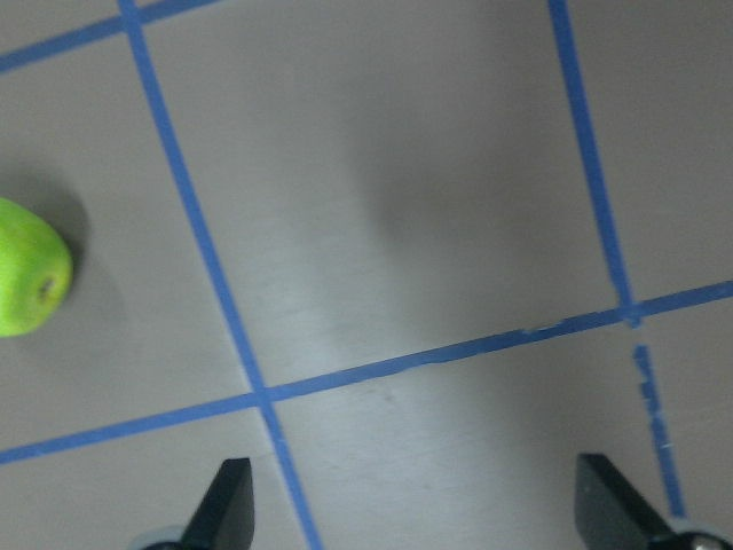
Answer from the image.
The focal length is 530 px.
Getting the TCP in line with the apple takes 8in left and 2in up.
